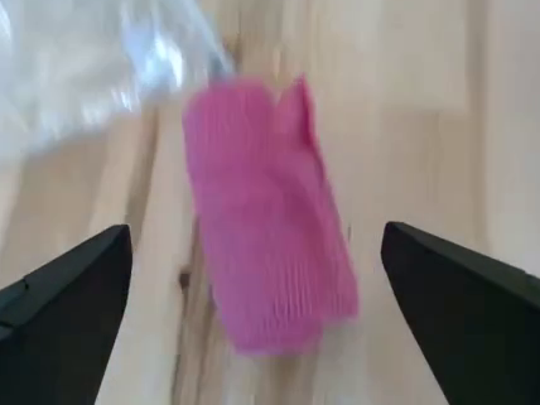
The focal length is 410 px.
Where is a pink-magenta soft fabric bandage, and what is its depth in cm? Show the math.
Position in the image: (274, 242)
Edges: (233, 81), (299, 350)
Span in the image = √((299 - 233)² + (350 - 81)²) = 277 px
Physical span ≈ 10.7 cm
Distance = focal length · physical span / span in the image = 410 · 10.7 / 277 = 15.8 cm
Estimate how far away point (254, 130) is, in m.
0.163
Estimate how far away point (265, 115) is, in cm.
16.5
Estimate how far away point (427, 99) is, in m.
0.198
